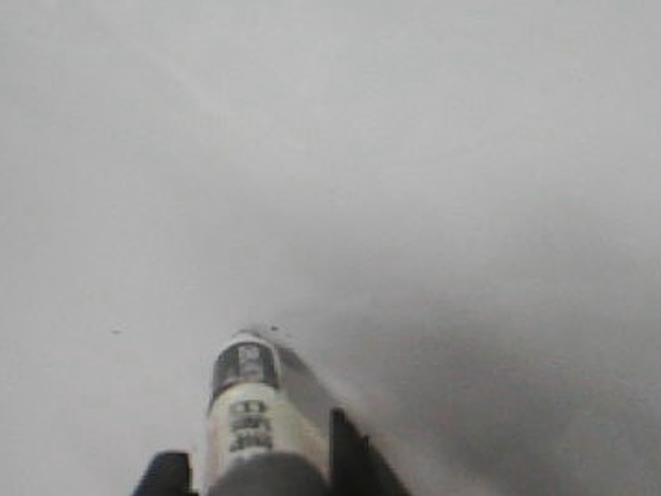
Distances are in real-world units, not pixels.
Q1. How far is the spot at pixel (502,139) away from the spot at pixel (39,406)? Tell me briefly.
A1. Best guess: 0.214 m.

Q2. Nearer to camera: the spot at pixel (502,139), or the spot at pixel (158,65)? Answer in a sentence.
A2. The spot at pixel (502,139) is closer to the camera.

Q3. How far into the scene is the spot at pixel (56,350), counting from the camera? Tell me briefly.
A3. 0.296 m, roughly.

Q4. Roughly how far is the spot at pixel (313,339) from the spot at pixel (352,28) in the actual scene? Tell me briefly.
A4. roughly 0.070 m

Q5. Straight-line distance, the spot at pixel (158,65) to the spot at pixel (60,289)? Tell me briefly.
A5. Roughly 0.095 m in a straight line.

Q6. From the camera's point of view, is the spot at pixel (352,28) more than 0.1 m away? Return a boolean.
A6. True

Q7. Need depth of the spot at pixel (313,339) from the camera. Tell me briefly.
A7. 0.207 m or so.

